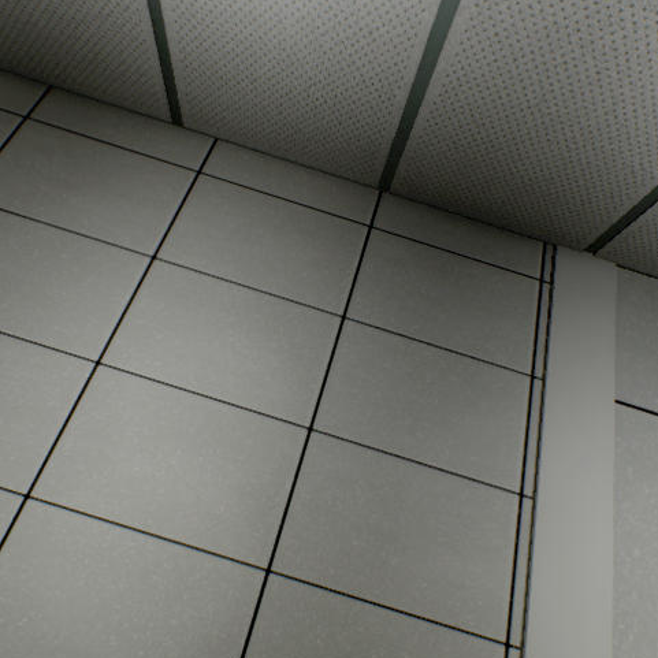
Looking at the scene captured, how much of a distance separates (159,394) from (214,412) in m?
0.21

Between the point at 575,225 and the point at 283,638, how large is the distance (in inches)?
78.4

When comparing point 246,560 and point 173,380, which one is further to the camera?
point 173,380

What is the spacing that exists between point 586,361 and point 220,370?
150 centimetres

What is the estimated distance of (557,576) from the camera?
4.81 feet

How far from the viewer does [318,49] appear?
5.35ft

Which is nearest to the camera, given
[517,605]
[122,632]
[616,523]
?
[122,632]

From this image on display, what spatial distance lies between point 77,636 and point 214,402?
31.5 inches

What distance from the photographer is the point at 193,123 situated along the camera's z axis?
206 centimetres

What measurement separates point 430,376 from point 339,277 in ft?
1.85

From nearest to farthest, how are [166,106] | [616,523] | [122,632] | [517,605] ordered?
1. [122,632]
2. [517,605]
3. [616,523]
4. [166,106]

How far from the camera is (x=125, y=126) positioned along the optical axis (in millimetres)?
2072

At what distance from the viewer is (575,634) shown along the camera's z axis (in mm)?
1397

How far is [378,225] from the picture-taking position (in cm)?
204

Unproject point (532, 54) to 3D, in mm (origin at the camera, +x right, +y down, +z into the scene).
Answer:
(643, -864, 1469)

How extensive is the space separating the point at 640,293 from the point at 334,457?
5.45ft

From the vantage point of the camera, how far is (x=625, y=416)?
1810mm

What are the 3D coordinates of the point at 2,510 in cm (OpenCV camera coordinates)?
(-104, 58, 132)

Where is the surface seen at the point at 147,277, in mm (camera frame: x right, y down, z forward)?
(-732, -204, 1755)

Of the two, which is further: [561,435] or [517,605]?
[561,435]

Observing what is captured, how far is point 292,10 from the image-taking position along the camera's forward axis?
1.54m

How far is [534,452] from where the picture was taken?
1677 mm

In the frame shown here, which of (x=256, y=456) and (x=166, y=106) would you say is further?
(x=166, y=106)
